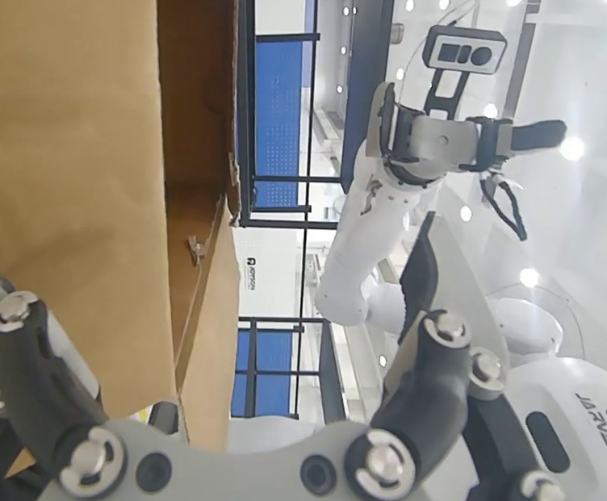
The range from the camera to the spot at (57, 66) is 0.10 metres.
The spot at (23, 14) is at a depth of 0.09 metres.
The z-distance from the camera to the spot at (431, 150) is 0.35 metres.
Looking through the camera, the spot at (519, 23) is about 4.47 metres away.
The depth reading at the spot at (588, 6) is 3.87 metres.
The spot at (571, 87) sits 4.33 metres from the camera.
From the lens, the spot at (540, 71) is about 4.53 metres away.
